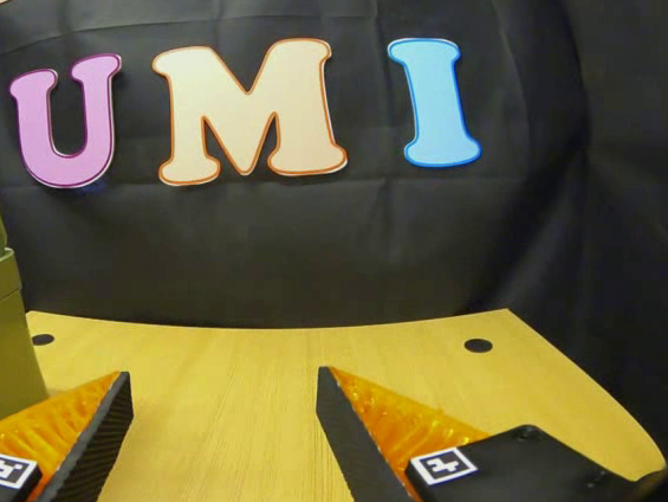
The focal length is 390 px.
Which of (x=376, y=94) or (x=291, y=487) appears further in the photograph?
(x=376, y=94)

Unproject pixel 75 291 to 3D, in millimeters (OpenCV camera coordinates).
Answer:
(-582, 127, 719)

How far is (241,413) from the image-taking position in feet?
1.65

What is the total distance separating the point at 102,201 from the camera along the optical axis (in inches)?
26.48

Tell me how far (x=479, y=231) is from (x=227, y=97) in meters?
0.64

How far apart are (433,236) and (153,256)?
60.1 centimetres

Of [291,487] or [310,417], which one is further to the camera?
[310,417]

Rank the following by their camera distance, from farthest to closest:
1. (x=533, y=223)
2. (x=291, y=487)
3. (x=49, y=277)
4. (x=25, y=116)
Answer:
(x=533, y=223)
(x=49, y=277)
(x=25, y=116)
(x=291, y=487)

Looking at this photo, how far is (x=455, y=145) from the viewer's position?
76.7cm

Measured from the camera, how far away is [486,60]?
0.74 meters

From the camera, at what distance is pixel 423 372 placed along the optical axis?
64.2 centimetres

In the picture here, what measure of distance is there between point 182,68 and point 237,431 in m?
0.75

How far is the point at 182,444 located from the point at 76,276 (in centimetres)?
53.9

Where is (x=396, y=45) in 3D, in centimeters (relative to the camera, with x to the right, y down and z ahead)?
(16.6, -48.6, 70.5)

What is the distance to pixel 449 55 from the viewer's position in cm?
72.6

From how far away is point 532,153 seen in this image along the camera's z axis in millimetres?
799

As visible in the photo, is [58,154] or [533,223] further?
[533,223]

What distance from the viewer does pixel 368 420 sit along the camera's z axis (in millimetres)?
122

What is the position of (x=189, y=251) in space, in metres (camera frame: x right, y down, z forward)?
(-0.293, 0.005, 0.735)

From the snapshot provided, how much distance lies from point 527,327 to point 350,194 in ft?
1.77

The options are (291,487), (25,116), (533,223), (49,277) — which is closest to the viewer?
(291,487)

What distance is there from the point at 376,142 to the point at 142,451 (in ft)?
2.40

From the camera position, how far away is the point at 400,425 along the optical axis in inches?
4.62
